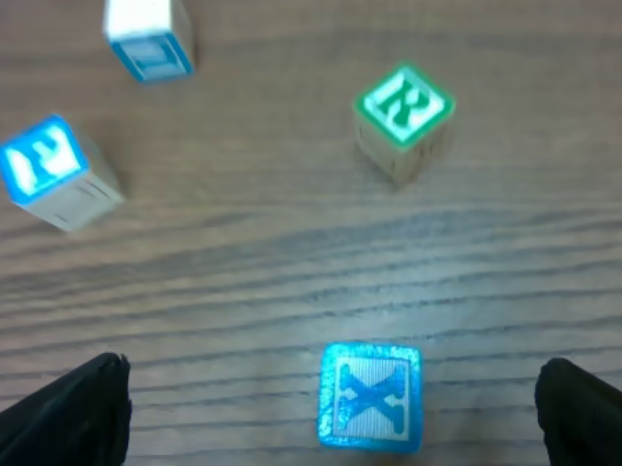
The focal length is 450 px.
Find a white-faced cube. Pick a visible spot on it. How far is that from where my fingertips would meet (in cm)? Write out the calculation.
Where the fingertips would meet: pixel (345, 379), depth: about 9.5 cm
White-faced cube: pixel (61, 181), depth: about 16.9 cm
Ahead = object depth - fingertip depth = 16.9 - 9.5 = 7.4 cm
Right of the fingertips: about -10.8 cm
Down from the fingertips: about -4.8 cm
Distance = sqrt(ahead^2 + right^2 + down^2) = sqrt(7.4^2 + (-10.8)^2 + (-4.8)^2) = 13.9 cm
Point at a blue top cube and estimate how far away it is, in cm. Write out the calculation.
Position in the image: (370, 419)
Edge pixels: (319, 393), (421, 401)
Span in the image = sqrt((421 - 319)^2 + (401 - 393)^2) = 102 px
Actual span: about 3.0 cm
Depth = focal length * actual span / span in the image = 450 * 3.0 / 102 = 13.2 cm
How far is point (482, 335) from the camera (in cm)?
16.5
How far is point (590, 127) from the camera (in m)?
0.194
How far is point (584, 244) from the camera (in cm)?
17.5
